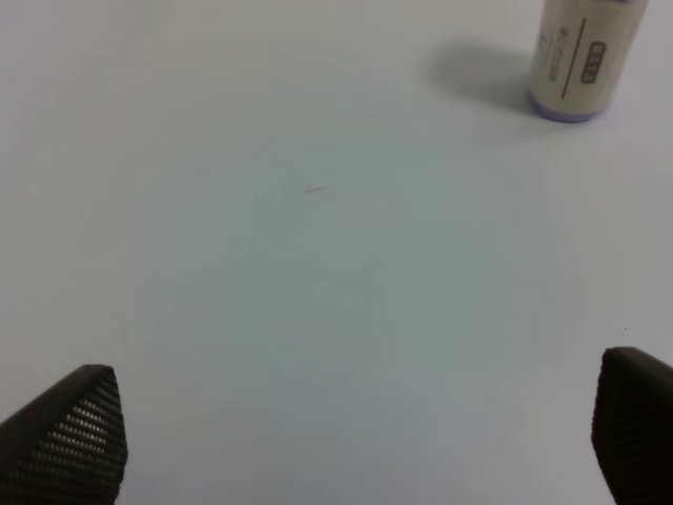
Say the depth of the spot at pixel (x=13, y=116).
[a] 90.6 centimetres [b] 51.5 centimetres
b

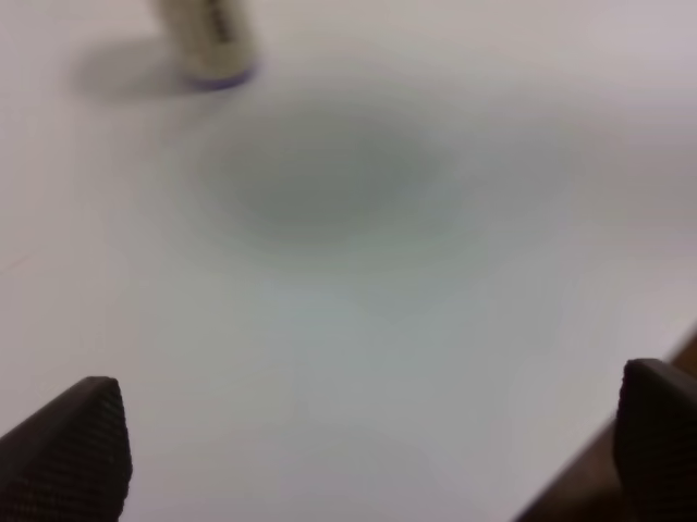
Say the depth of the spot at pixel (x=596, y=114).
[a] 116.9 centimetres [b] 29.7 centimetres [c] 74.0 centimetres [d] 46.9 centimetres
d

